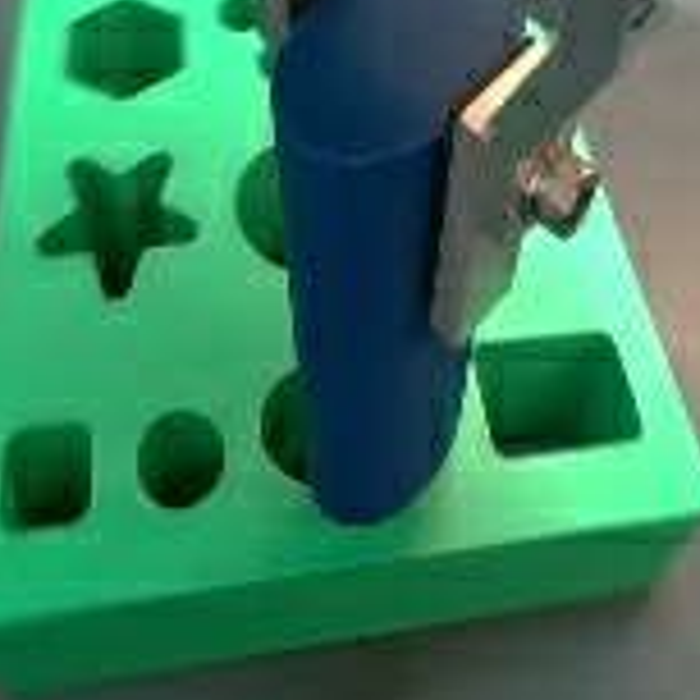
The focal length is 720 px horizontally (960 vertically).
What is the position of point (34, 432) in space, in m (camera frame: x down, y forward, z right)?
(0.019, 0.221, -0.098)

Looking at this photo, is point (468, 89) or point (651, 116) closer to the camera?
point (468, 89)

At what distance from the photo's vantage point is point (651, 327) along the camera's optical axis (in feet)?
0.841

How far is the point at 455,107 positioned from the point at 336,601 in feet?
0.455

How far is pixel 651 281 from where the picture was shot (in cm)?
33.3

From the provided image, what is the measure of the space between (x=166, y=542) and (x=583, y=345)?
15.2 centimetres

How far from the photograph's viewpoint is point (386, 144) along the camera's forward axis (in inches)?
4.47

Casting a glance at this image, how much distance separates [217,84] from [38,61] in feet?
0.243

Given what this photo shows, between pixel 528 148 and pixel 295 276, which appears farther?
pixel 295 276

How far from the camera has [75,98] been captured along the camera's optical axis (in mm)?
287

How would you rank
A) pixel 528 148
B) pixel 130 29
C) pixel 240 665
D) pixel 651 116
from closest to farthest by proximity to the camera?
1. pixel 528 148
2. pixel 240 665
3. pixel 130 29
4. pixel 651 116

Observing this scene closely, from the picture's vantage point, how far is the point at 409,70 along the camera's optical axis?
0.122m

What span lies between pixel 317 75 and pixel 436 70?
0.020m

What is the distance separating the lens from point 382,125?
11.5 cm

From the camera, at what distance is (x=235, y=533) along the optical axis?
0.209 meters

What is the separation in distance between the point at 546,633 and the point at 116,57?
0.263 m

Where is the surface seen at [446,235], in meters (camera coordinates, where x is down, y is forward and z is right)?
(-0.015, 0.125, 0.017)

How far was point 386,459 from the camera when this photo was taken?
0.570 feet

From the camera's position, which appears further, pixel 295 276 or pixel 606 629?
pixel 606 629

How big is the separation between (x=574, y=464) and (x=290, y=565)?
0.093 m

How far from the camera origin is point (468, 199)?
0.116m

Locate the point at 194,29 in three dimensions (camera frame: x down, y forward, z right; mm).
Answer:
(-104, 312, -68)

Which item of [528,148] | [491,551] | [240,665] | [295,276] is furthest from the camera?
[240,665]
